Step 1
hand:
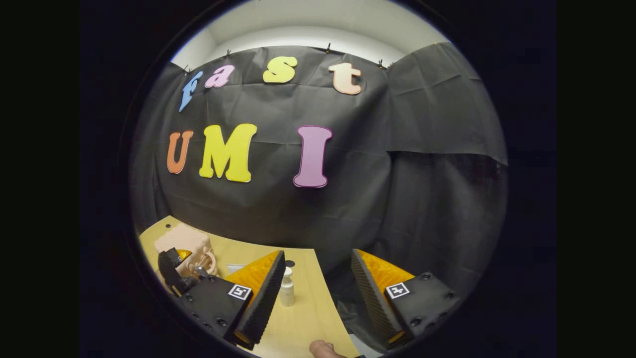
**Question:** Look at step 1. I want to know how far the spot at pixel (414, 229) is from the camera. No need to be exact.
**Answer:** 28 inches.

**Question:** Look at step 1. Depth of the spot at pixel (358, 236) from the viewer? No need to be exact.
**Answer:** 35 inches.

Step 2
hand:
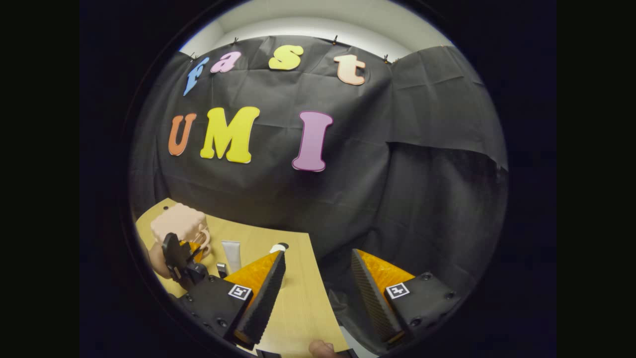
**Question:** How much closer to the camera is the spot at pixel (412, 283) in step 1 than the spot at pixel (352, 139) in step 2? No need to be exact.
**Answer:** 29 inches.

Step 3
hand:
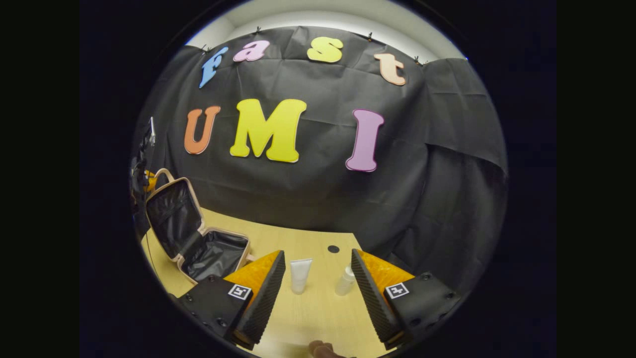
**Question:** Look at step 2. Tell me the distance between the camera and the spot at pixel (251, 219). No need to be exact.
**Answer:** 32 inches.

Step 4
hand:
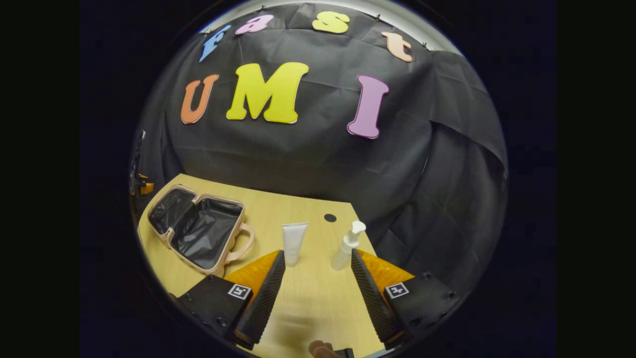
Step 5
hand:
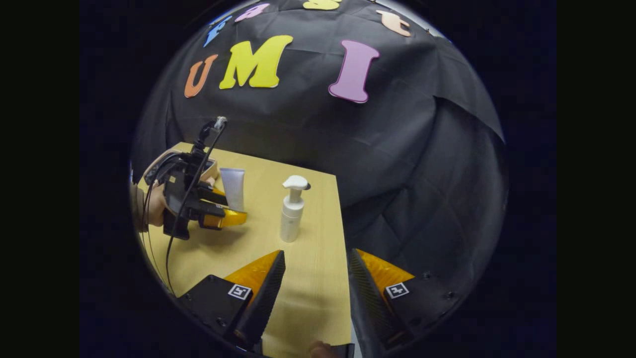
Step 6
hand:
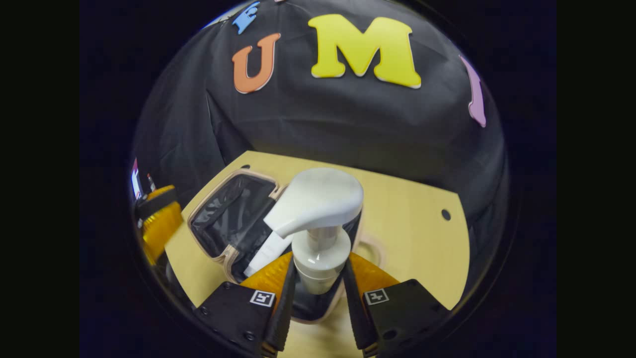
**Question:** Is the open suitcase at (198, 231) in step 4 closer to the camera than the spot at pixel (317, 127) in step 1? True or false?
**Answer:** True.

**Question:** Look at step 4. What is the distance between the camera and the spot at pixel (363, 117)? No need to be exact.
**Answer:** 23 inches.

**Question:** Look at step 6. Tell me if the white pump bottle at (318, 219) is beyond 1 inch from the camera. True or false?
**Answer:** True.

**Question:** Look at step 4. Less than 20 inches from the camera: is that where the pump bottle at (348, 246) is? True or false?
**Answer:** True.

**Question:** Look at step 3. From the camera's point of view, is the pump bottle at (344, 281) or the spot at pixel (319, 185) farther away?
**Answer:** The spot at pixel (319, 185).

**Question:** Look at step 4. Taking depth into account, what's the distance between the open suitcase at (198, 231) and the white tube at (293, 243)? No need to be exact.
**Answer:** 13 inches.

